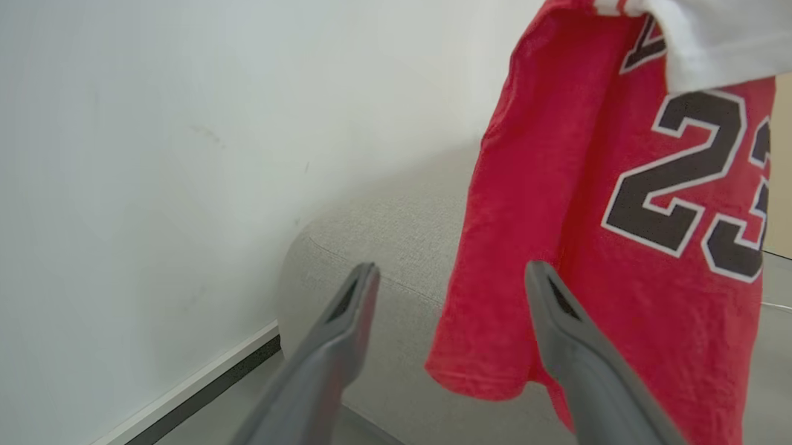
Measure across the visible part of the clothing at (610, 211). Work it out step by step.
Physical size ≈ 15.3 cm
Edge pixels: (472, 178), (759, 248)
Size in pixels = sqrt((759 - 472)^2 + (248 - 178)^2) = 295 px
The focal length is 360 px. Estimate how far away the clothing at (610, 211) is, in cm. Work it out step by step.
Depth = focal length * physical size / size in pixels = 360 * 15.3 / 295 = 18.7 cm
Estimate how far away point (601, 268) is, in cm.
20.7
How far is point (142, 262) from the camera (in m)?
0.443
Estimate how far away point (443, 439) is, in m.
0.427
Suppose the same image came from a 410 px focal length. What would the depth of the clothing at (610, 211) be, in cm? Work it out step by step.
Depth = focal length * physical size / size in pixels = 410 * 15.3 / 295 = 21.3 cm
